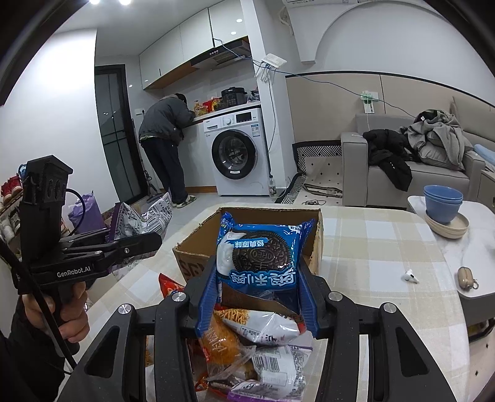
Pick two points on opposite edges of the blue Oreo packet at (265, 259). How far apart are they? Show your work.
Real size ≈ 4.6 cm
Opposite edges: (217, 255), (298, 262)
Apparent size = √((298 − 217)² + (262 − 255)²) = 81 px
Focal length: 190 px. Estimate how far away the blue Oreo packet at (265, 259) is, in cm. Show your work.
Distance = focal length × real size ÷ apparent size = 190 × 4.6 ÷ 81 = 10.8 cm
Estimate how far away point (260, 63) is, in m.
1.650
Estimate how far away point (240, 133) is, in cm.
212.3
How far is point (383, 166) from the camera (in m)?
1.232
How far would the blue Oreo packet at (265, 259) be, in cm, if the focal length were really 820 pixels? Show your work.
Distance = focal length × real size ÷ apparent size = 820 × 4.6 ÷ 81 = 46.6 cm
